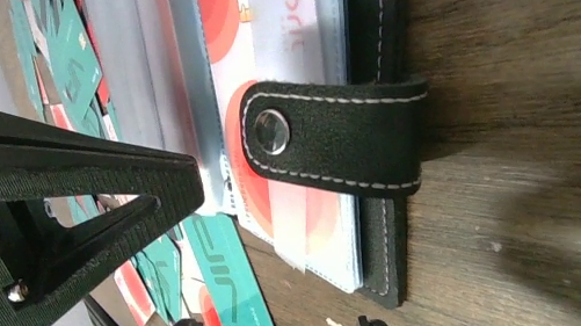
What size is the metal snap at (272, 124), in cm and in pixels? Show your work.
Actual size ≈ 1.0 cm
Endpoints: (272, 109), (272, 154)
Apparent size = 154 − 109 = 45 px
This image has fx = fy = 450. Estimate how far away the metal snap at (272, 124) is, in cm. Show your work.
Depth = focal length × actual size ÷ apparent size = 450 × 1.0 ÷ 45 = 10.0 cm
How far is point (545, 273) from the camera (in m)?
0.087
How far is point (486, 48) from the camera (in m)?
0.082
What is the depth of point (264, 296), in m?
0.191
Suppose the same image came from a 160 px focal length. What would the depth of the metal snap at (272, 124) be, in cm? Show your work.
Depth = focal length × actual size ÷ apparent size = 160 × 1.0 ÷ 45 = 3.6 cm
